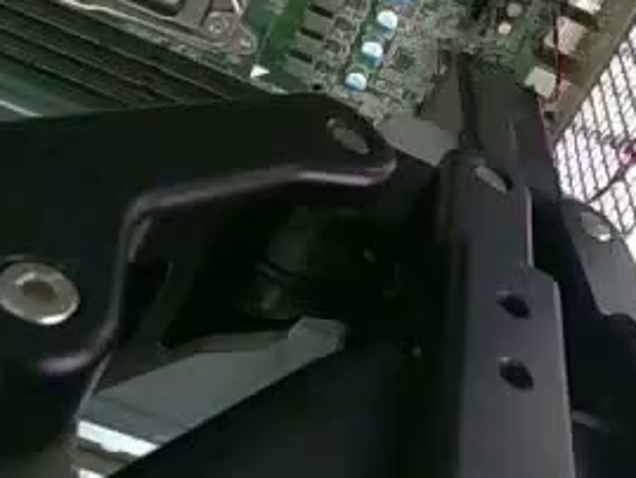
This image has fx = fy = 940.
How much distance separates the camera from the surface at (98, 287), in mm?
about 80 mm
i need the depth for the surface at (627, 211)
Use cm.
about 23.1 cm
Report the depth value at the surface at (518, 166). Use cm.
about 13.4 cm
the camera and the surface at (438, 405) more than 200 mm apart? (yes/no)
no
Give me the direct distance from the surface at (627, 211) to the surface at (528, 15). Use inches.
about 5.3 in
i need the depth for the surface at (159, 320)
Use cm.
about 10.4 cm
